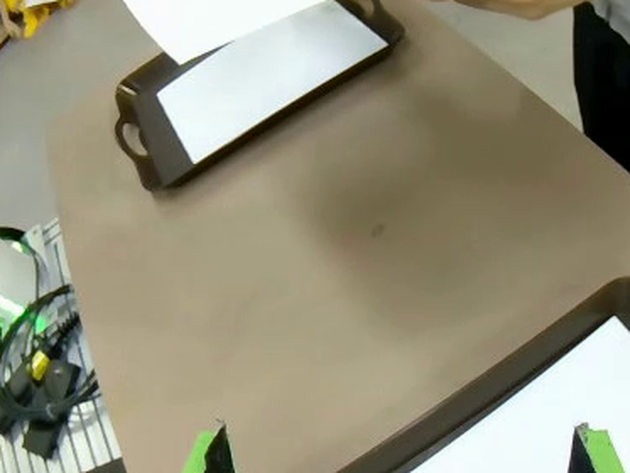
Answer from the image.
The depth of point <238, 446> is 55.9 centimetres.
Point <238, 446> lies at a distance from point <17, 130> of about 286.6 centimetres.
Between point <70, 195> and point <477, 462>, the one that comes first in depth is point <477, 462>.
